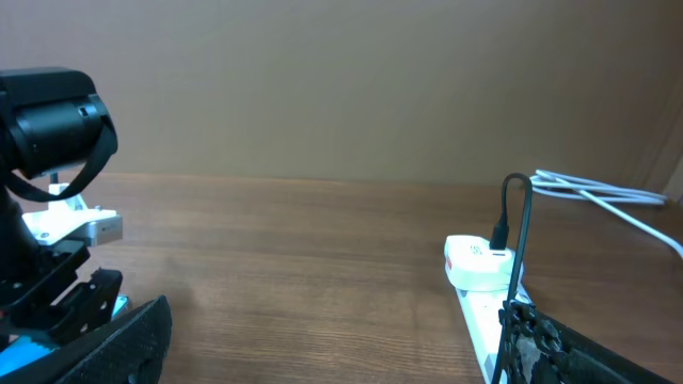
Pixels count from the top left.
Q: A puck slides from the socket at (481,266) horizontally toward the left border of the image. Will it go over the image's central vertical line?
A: yes
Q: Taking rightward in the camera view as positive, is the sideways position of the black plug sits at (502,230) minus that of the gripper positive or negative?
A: positive
